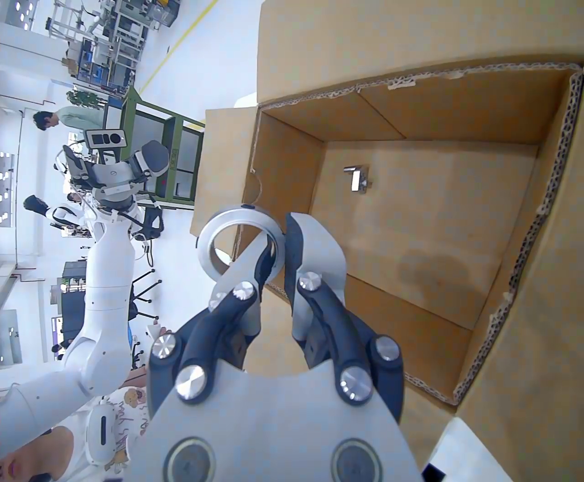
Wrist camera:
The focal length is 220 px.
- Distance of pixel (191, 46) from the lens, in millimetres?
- 2684 mm
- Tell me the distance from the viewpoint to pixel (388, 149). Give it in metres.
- 0.32 m
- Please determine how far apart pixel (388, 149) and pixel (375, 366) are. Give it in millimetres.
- 330 mm
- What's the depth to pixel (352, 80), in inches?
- 7 in
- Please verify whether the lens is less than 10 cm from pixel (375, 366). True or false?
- True
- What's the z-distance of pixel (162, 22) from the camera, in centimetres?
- 351 cm
